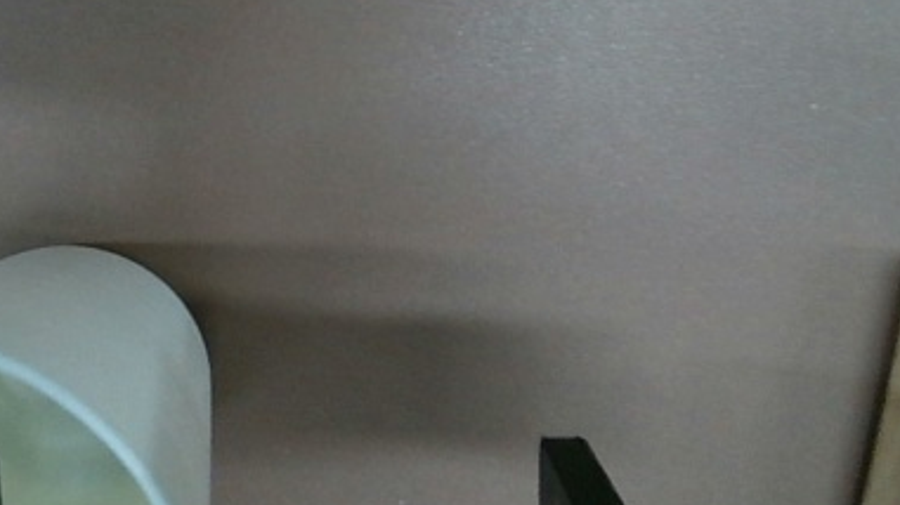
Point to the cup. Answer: x=102, y=343
